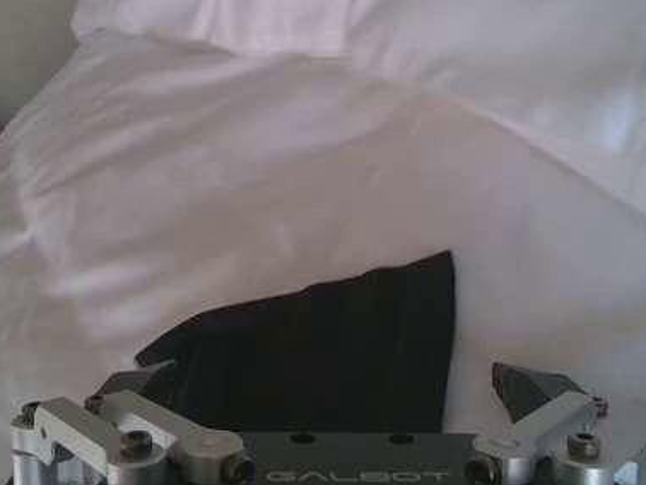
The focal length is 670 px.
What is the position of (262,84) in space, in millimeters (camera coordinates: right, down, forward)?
(-46, -120, 503)

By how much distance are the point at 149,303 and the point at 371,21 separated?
0.737 ft

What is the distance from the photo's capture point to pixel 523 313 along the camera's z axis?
243mm

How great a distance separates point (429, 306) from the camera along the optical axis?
10.34 inches

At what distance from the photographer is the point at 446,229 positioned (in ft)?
0.946

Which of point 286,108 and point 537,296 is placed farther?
point 286,108

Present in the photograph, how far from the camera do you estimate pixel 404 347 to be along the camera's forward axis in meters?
0.257

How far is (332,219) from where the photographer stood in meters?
0.344

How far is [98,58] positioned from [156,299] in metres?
0.805

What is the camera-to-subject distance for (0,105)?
3050 millimetres

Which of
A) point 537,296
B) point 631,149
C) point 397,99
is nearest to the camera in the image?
point 631,149

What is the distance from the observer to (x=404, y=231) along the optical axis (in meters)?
0.303

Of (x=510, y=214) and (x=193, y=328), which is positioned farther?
(x=193, y=328)

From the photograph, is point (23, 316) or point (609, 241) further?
point (23, 316)

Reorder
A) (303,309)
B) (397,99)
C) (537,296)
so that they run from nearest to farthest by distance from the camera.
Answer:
(537,296) → (303,309) → (397,99)

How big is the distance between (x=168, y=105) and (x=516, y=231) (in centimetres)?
43.6

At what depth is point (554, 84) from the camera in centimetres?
22.0

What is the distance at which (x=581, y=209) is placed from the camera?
25.1 centimetres

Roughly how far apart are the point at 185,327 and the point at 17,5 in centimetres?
313.2

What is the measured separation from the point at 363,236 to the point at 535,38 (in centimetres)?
12.3

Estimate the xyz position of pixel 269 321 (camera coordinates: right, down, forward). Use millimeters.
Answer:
(-25, 37, 318)

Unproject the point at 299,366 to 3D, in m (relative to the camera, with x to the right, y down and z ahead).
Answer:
(-0.010, 0.053, 0.289)

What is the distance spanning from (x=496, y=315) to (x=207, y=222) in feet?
0.769
